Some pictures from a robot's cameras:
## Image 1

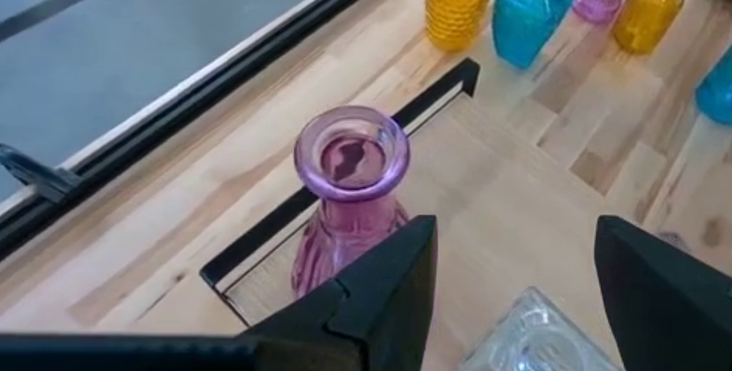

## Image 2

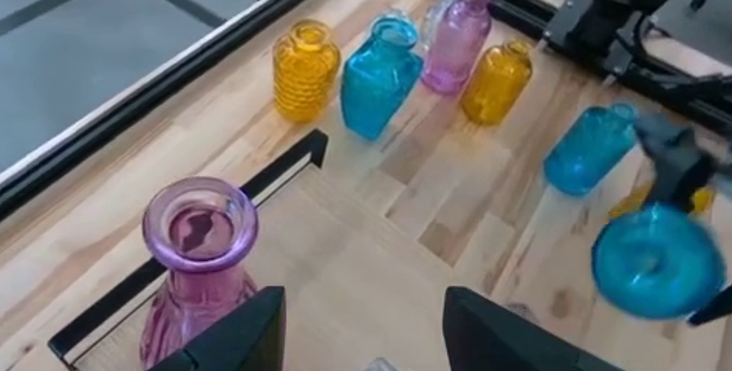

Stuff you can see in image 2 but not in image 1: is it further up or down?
up

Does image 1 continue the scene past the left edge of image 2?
yes

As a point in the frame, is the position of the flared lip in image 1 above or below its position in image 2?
above

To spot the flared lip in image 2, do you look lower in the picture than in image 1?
yes

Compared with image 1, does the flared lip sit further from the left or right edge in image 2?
right

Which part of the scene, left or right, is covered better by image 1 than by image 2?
left

